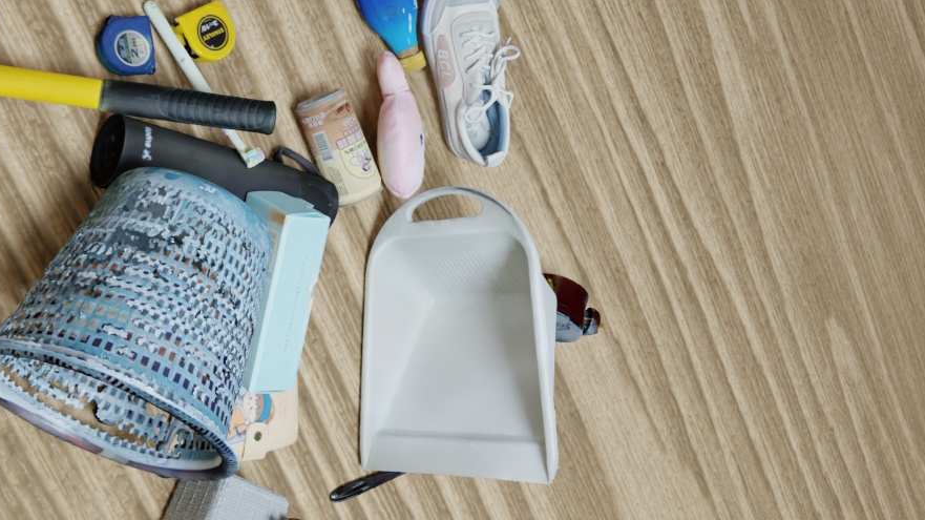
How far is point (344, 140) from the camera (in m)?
0.985
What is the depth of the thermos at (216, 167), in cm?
92.6
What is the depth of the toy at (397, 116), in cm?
104.7
